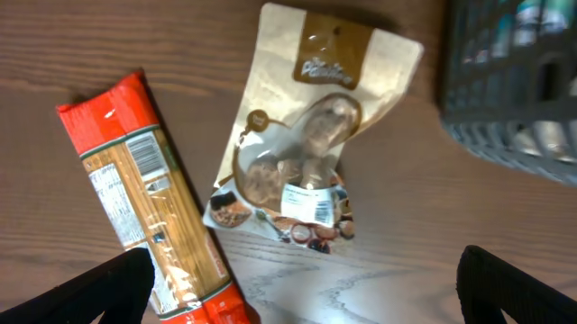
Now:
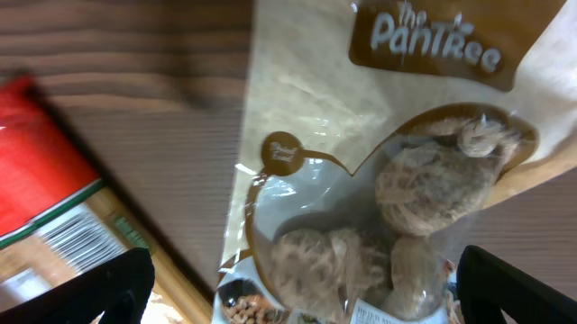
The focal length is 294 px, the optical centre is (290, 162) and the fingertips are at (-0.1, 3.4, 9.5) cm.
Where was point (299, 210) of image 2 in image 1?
[263, 153]
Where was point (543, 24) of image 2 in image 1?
[359, 67]
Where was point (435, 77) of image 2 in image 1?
[325, 84]
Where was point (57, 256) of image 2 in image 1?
[130, 157]
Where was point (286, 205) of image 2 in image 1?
[256, 149]
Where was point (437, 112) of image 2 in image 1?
[325, 98]
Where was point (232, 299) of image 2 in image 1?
[217, 206]
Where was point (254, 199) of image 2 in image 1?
[240, 144]
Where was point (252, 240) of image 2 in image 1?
[235, 168]
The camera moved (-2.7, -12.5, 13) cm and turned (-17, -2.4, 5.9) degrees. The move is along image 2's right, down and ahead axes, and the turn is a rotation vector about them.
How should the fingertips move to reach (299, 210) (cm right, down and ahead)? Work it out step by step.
Match in image 1: (263, 153)
Lens distortion: small
Corrected for the turn = (263, 153) rotated by (17, 2.4, -5.9) degrees = (269, 65)
Disparity in y = 65 − 210 = -145 px
Pixels from centre = 65 − 162 = -97 px
Depth = (focal length × move down − pixels from centre × move ahead) ÷ disparity = (294 × (-12.5) − (-97) × 13) ÷ (-145) = (-3675 − (-1261)) ÷ (-145) = -2414 ÷ (-145) = 16.6 cm
Right of the camera = (x − centre x) × depth ÷ focal length = (299 − 290) × 16.6 ÷ 294 = 0.5 cm
Down from the camera = (y − centre y) × depth ÷ focal length = (210 − 162) × 16.6 ÷ 294 = 2.7 cm
Offset = (right, down, depth) − fingertips = (0.5, 2.7, 16.6) − (-0.1, 3.4, 9.5) = (0.6, -0.7, 7.1) cm
Between the fingers? no
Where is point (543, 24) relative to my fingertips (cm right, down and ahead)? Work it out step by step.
Match in image 1: (359, 67)
Lens distortion: small
Corrected for the turn = (359, 67) rotated by (17, 2.4, -5.9) degrees = (368, -54)
Disparity in x = 368 − 543 = -175 px
Pixels from centre = 368 − 290 = 78 px
Depth = (focal length × move right − pixels from centre × move ahead) ÷ disparity = (294 × (-2.7) − 78 × 13) ÷ (-175) = (-793.8 − 1014) ÷ (-175) = -1807.8 ÷ (-175) = 10.3 cm
Right of the camera ≈ 9.0 cm
Down from the camera ≈ -4.9 cm
Offset = (right, down, depth) − fingertips = (9.0, -4.9, 10.3) − (-0.1, 3.4, 9.5) = (9.1, -8.3, 0.8) cm
Between the fingers? no
